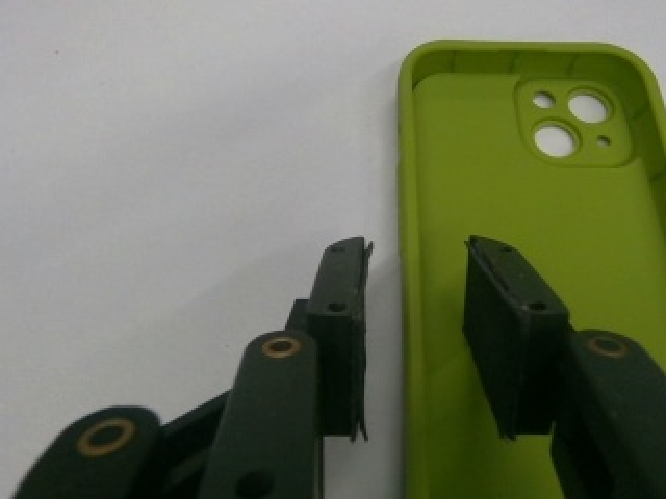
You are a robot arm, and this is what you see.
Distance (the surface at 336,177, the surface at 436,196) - 3.0cm
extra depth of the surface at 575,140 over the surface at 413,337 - 2.8cm
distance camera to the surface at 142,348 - 11.6cm
